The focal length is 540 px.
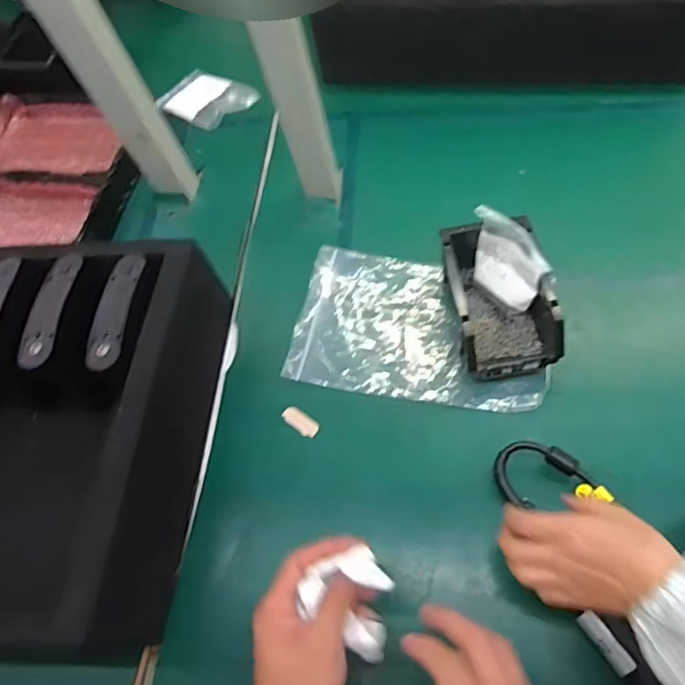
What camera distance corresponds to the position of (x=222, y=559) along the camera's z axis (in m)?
0.523

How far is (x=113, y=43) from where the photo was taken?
0.604 m

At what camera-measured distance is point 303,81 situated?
0.585 metres

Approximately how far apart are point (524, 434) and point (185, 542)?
34.9cm

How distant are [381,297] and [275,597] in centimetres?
35.4

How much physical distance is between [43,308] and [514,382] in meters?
0.474

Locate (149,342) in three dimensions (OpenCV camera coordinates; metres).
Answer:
(-0.173, 0.000, 0.522)

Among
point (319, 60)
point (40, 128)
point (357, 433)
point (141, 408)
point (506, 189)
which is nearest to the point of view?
point (141, 408)

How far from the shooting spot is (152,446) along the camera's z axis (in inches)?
19.62

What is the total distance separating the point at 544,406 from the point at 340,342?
234mm

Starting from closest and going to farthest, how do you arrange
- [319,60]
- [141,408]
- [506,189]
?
[141,408] → [506,189] → [319,60]

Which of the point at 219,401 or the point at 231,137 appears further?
the point at 231,137

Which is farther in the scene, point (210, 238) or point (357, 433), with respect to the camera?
point (210, 238)

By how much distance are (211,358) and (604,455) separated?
42.8 centimetres

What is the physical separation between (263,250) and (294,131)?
151mm

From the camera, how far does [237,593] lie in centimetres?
51.0

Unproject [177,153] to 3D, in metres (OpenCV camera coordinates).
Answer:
(-0.206, -0.244, 0.729)

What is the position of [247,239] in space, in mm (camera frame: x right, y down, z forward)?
(-119, -135, 725)

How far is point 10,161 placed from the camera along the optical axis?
34.21 inches

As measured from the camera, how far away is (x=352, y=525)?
53.0cm

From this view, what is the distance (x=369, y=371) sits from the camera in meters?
0.591

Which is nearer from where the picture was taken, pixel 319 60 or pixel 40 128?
pixel 319 60

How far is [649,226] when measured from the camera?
2.097ft
